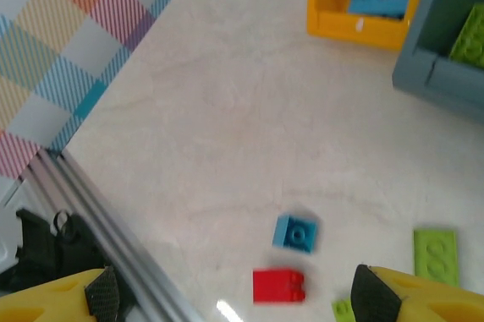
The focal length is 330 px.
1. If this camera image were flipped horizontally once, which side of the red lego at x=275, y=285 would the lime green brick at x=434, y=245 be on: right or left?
left
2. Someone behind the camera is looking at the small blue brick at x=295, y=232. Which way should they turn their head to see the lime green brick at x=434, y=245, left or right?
right
